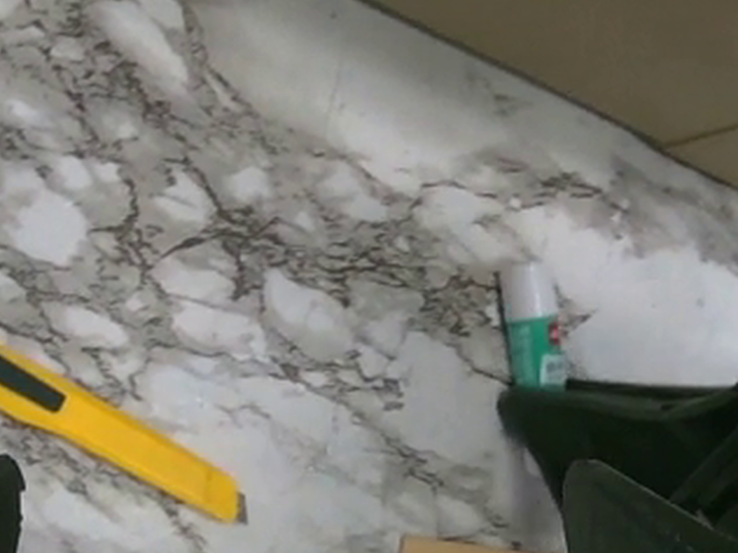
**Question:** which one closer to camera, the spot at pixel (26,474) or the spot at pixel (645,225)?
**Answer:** The spot at pixel (26,474).

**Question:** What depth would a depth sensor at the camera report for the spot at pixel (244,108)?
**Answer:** Approximately 12.2 inches.

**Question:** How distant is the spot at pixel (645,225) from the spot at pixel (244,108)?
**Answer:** Approximately 8.0 inches.

